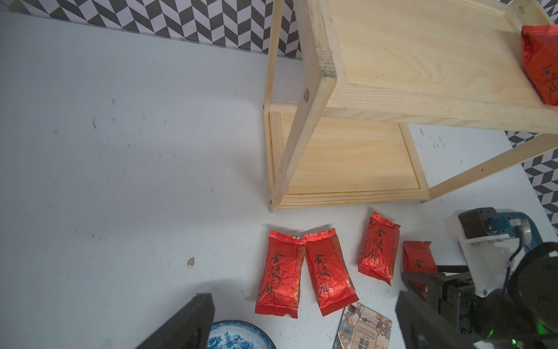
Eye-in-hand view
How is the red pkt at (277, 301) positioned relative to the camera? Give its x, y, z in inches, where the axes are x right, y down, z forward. -0.8, 5.5, 9.9
